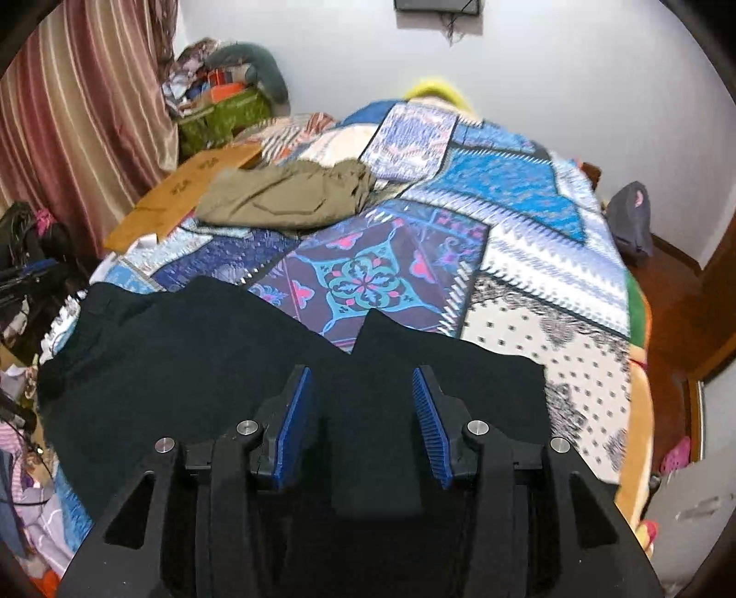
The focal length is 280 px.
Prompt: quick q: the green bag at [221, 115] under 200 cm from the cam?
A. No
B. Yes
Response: B. Yes

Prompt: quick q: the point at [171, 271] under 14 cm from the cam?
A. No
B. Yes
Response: A. No

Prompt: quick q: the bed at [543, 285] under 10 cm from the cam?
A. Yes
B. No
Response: B. No

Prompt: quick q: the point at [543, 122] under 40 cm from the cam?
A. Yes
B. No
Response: B. No

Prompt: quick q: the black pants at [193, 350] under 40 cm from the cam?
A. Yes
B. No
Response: A. Yes

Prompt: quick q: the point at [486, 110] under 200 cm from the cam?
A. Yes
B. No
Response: A. Yes

